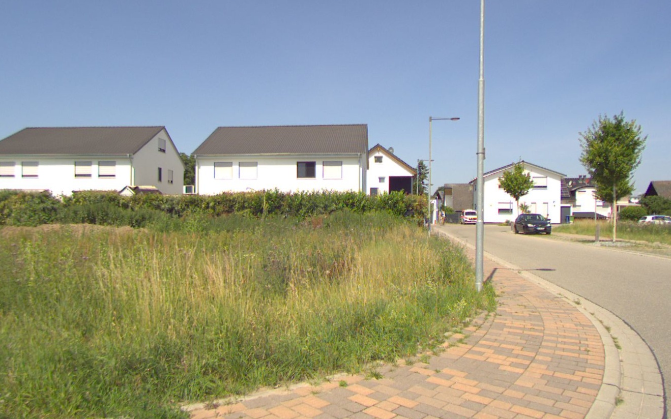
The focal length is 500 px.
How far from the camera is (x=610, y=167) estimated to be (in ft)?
77.4

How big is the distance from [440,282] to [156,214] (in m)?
19.5

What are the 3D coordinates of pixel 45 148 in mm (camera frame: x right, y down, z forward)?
(-25666, -5240, 43271)

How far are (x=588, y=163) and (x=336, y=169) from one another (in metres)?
20.4

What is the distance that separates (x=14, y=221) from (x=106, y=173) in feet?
46.9

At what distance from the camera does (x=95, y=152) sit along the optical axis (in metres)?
41.6

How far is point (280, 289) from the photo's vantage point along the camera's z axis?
26.7 feet

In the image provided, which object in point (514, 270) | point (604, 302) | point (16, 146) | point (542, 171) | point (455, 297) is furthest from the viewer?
point (542, 171)

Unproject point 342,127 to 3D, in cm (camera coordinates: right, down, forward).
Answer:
(56, -716, 4591)

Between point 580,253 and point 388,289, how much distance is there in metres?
12.6

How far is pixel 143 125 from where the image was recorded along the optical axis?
48.5m

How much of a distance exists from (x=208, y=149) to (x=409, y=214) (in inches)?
827

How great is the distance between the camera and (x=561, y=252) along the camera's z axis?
18.4m

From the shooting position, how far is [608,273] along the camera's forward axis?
1238cm

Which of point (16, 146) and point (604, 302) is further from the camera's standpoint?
point (16, 146)

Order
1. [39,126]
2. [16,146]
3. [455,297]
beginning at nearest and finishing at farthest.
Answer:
[455,297] → [16,146] → [39,126]

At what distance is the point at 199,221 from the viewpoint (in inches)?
1001

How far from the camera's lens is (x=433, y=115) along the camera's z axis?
2772cm

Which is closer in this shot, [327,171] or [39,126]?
[327,171]

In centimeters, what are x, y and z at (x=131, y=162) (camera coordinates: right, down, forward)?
(-1742, -382, 4213)

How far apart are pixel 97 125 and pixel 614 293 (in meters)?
49.4

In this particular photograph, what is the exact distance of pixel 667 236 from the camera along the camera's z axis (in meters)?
25.3
